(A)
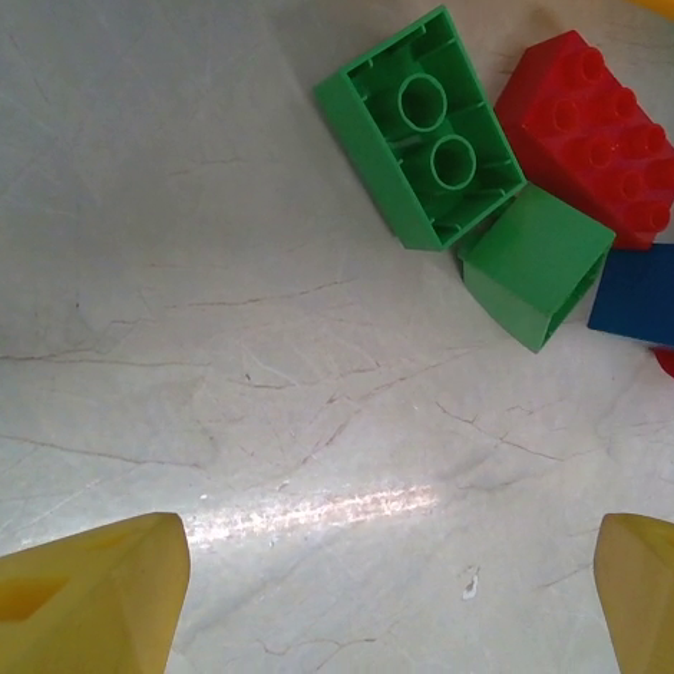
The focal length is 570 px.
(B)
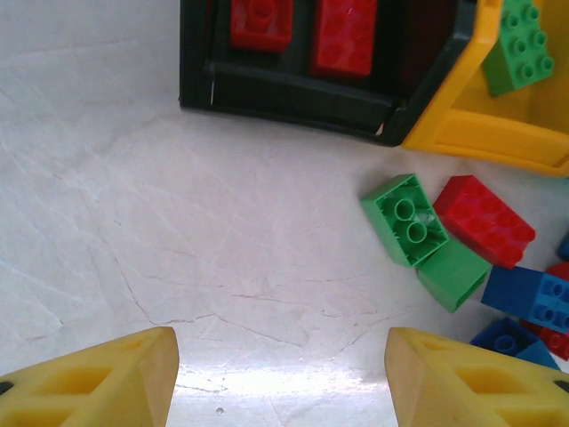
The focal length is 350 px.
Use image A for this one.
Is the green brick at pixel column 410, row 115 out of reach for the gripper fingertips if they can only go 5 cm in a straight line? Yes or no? yes
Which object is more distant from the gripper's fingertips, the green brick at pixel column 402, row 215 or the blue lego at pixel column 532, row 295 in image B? the blue lego
